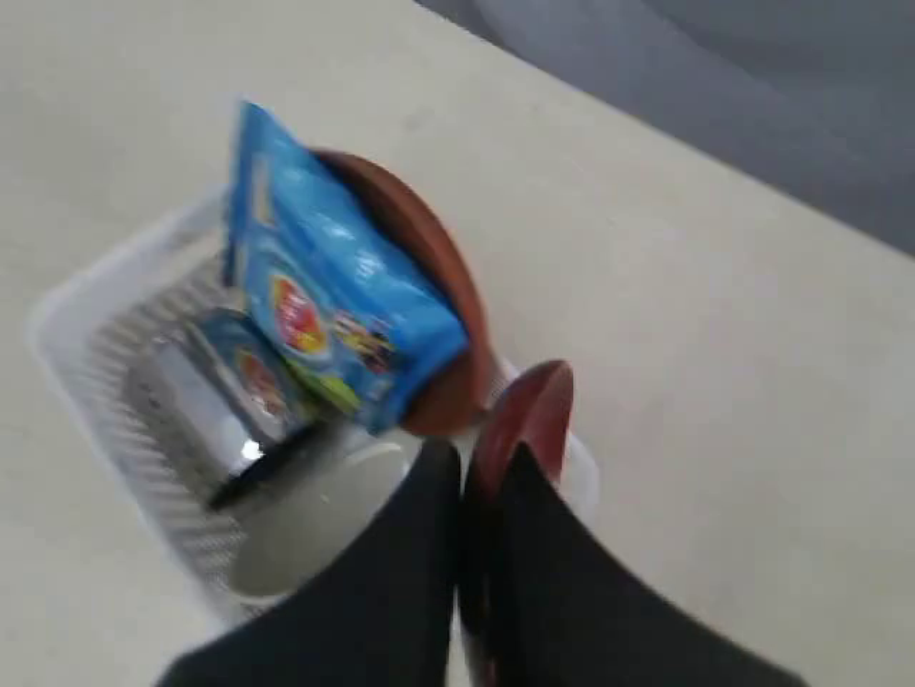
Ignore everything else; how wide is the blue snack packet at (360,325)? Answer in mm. around 115 millimeters
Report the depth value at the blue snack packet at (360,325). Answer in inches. around 11 inches
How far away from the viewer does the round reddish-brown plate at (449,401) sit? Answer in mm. around 306 millimeters
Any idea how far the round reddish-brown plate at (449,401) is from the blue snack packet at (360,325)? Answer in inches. around 2 inches
